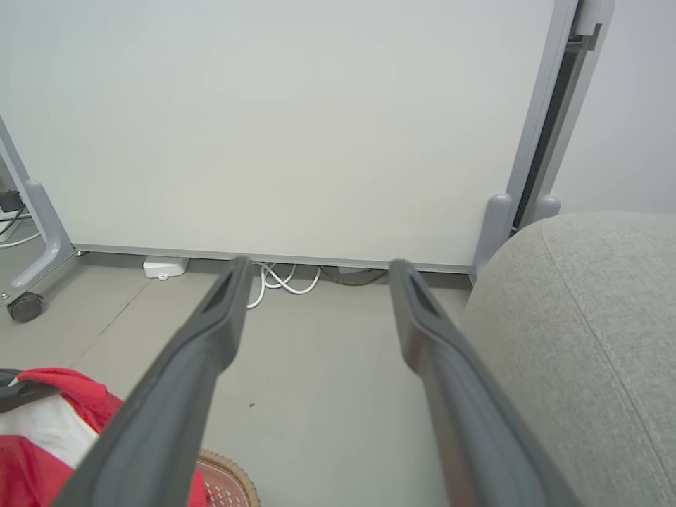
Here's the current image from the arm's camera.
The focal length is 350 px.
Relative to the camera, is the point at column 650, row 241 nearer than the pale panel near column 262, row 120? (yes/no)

yes

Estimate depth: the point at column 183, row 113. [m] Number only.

0.586

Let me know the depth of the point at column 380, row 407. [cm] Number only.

54.9

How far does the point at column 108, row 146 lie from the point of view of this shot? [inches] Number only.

25.1

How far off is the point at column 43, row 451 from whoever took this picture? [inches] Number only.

8.3

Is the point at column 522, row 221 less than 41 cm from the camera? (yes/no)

no

